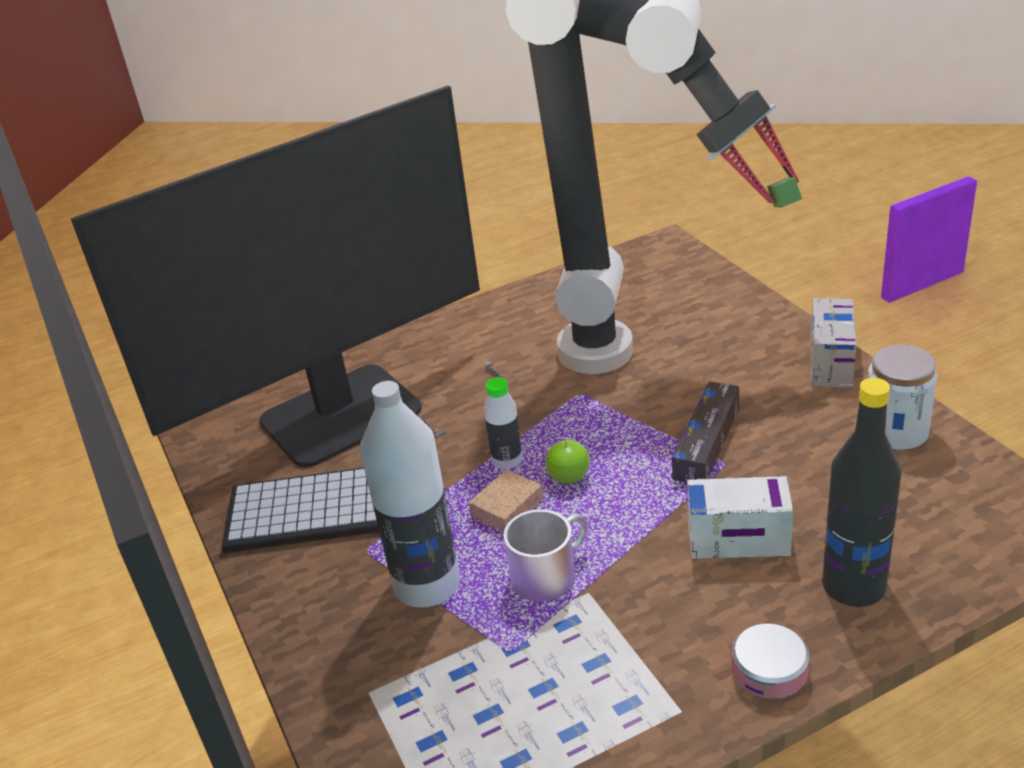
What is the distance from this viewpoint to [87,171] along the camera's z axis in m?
4.94

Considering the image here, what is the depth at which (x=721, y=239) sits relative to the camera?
3877mm

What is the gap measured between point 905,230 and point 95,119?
3.52 m

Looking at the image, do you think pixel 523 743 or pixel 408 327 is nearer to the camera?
pixel 523 743

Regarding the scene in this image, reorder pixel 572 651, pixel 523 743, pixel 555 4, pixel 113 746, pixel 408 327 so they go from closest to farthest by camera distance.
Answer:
pixel 523 743 → pixel 572 651 → pixel 555 4 → pixel 408 327 → pixel 113 746

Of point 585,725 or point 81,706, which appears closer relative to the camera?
point 585,725

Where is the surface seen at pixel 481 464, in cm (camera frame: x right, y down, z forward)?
(-4.4, 11.7, 163.3)

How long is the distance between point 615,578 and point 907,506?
400 millimetres

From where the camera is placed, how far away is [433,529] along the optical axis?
135.3 cm

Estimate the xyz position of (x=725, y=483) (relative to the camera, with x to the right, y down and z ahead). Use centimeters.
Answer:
(27.2, 12.7, 143.1)

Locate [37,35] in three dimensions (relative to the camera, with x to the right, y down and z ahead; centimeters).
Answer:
(-194.0, -142.5, 459.4)

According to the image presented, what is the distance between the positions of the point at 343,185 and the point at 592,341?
1.519 ft

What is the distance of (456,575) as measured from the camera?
1.43 m

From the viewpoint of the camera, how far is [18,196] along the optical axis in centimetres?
113.0

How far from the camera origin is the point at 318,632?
1404 mm

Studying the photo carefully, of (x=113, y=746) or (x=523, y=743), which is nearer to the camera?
(x=523, y=743)

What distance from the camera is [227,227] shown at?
4.941 ft

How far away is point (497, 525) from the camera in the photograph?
1.51 metres

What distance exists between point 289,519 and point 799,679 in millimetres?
712

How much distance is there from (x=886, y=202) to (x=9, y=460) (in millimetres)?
2998

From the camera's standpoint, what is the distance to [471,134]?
482.2 cm

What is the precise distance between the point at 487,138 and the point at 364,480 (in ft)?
11.10

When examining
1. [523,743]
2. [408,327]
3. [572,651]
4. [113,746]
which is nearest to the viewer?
[523,743]
